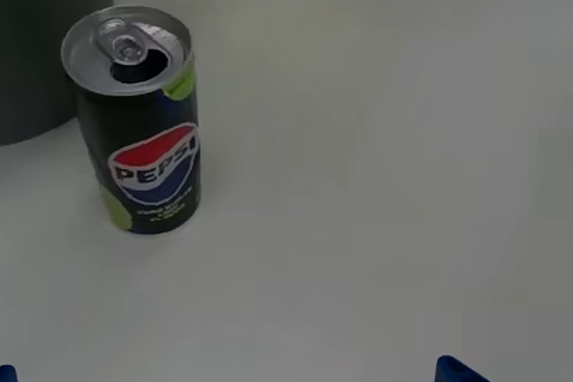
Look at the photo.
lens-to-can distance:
21.9 centimetres
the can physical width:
5.1 centimetres
